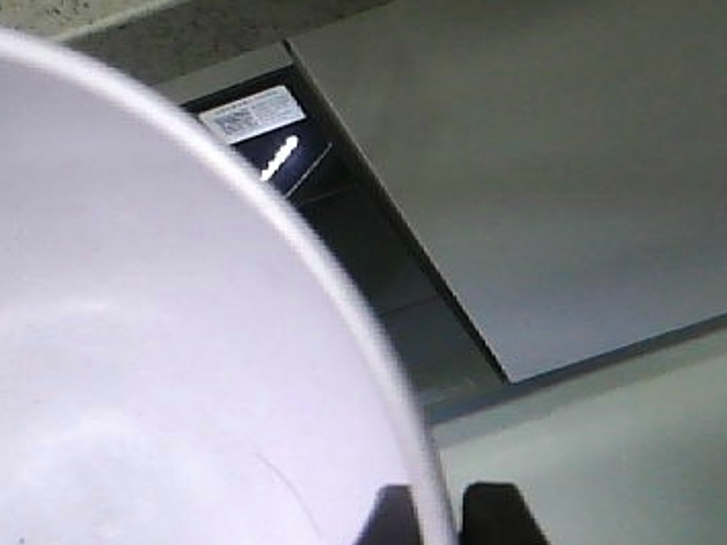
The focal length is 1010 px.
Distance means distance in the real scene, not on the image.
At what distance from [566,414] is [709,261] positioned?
13.41 inches

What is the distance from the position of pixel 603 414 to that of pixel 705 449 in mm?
111

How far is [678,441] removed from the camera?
104.1 centimetres

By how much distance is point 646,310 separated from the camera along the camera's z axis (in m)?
0.83

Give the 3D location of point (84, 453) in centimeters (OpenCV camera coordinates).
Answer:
(-4.3, 2.9, 16.4)

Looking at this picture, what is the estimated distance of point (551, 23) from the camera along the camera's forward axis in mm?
430

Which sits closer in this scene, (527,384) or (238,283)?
(238,283)

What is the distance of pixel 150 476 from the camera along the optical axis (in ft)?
0.53

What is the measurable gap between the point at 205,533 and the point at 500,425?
0.96 metres

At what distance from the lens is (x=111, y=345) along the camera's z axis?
0.16m

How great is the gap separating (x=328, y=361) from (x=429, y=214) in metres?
0.47

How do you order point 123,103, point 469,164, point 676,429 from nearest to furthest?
1. point 123,103
2. point 469,164
3. point 676,429

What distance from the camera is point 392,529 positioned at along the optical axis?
101 mm

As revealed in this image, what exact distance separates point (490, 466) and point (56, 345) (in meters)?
0.96

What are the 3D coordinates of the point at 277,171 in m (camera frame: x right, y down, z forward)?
(-0.042, -0.050, 0.511)

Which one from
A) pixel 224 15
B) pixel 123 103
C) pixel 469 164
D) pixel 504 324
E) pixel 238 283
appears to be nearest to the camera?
pixel 123 103

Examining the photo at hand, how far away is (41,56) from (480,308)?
0.67 m

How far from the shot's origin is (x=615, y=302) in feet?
2.65

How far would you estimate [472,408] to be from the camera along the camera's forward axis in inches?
42.11

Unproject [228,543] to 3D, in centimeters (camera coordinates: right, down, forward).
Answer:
(-2.1, 4.2, 15.7)

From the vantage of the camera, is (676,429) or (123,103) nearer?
(123,103)

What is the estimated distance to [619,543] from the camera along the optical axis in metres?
1.02
